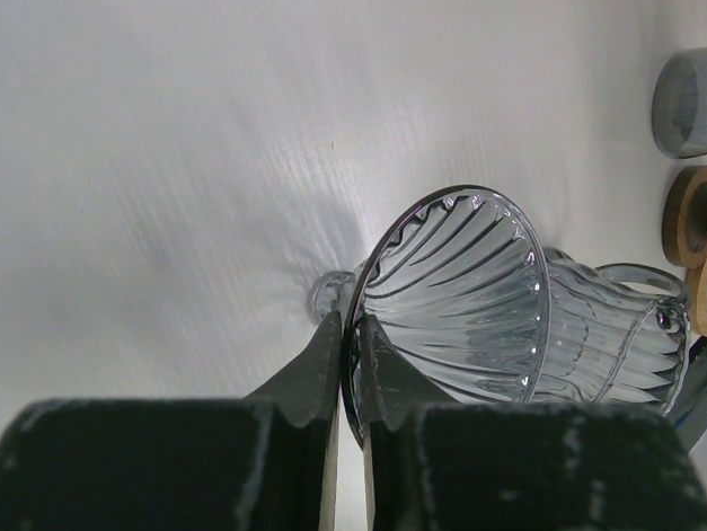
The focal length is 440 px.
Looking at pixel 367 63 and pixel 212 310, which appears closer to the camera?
pixel 212 310

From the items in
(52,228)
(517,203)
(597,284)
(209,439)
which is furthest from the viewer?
(517,203)

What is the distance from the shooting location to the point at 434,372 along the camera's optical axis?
17.5 centimetres

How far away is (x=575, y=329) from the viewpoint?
0.223 metres

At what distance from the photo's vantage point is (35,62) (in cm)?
14.8

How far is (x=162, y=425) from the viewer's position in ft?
0.108

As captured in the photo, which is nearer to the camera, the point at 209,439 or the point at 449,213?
the point at 209,439

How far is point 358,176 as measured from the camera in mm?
221

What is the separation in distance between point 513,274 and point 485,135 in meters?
0.120

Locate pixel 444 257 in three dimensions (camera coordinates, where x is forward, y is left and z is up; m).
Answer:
(0.167, -0.034, 0.003)

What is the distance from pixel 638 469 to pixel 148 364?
18.5 cm

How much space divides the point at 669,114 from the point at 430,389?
0.398m

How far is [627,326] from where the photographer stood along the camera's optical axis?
21.6 cm

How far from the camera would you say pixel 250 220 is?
0.639 feet

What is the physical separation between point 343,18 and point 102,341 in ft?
0.575

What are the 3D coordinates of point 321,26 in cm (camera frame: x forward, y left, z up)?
(20.0, 1.4, 10.9)

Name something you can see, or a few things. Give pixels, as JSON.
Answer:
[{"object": "clear ribbed glass dripper", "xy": [467, 290]}]

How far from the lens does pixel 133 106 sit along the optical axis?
6.48 inches
